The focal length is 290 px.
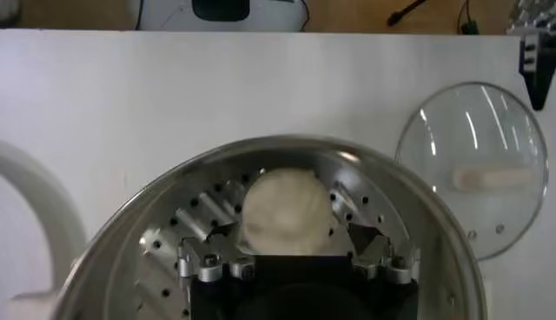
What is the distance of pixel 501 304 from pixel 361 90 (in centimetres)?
43.4

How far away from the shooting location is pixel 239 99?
1.269 ft

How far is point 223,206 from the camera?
0.244 m

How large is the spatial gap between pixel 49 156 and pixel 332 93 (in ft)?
1.228

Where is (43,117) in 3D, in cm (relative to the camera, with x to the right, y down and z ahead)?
(-28.8, -5.3, 34.2)

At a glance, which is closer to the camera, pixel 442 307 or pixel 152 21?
pixel 442 307

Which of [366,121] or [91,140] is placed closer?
[91,140]

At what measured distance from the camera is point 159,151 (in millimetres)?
369

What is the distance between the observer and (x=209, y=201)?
0.241 metres

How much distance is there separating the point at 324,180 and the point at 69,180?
1.037ft

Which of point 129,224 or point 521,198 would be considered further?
point 521,198

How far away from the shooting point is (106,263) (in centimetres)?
19.0

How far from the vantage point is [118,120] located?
0.358 meters

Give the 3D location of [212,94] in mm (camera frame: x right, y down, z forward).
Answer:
(-92, -89, 380)

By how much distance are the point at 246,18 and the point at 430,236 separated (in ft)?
2.644

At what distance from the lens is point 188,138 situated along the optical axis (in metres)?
0.376

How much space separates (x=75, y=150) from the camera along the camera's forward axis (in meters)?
0.350
